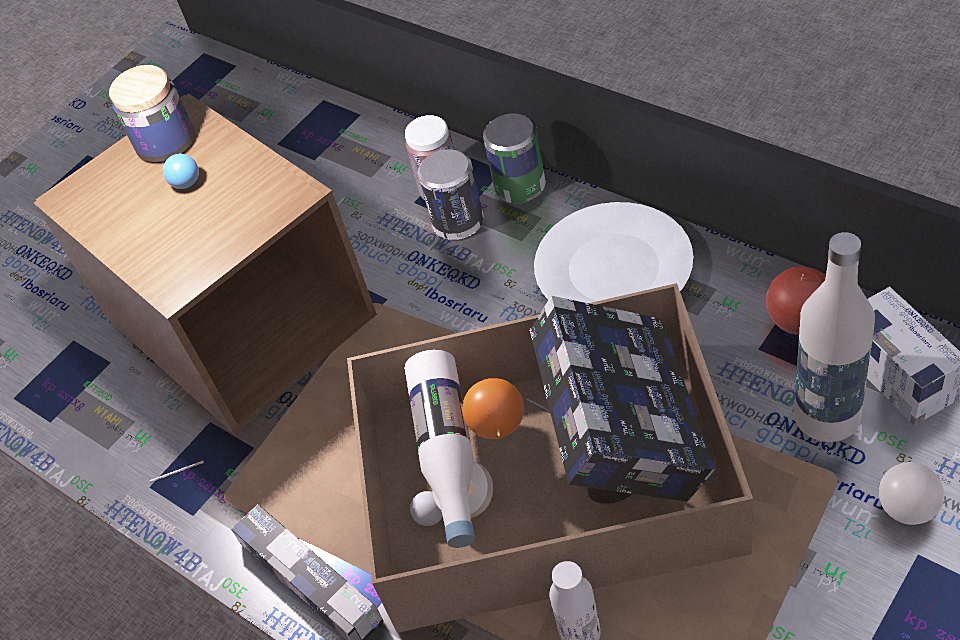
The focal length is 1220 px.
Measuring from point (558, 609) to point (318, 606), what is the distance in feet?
0.915

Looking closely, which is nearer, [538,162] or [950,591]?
[950,591]

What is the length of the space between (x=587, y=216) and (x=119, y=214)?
61.5 centimetres

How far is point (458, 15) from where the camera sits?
10.881 ft

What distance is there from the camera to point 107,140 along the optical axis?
196.4 cm

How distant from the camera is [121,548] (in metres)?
2.419

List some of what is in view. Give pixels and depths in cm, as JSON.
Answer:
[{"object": "can", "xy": [514, 158], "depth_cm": 165.3}, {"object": "box", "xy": [911, 359], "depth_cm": 136.8}]

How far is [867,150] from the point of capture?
2.761 m

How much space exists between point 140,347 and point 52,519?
3.284 ft

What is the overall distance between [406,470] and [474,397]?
0.586 ft

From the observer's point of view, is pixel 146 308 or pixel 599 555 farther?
pixel 146 308

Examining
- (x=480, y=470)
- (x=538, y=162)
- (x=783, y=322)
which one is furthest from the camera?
(x=538, y=162)

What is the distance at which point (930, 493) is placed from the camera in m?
1.281

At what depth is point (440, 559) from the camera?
4.557 feet

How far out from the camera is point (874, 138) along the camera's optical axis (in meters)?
2.781

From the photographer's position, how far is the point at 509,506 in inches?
55.81

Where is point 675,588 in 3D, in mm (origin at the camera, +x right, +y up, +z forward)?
(213, -292, 1324)

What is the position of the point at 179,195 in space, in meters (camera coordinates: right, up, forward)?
(-0.369, 0.153, 1.494)
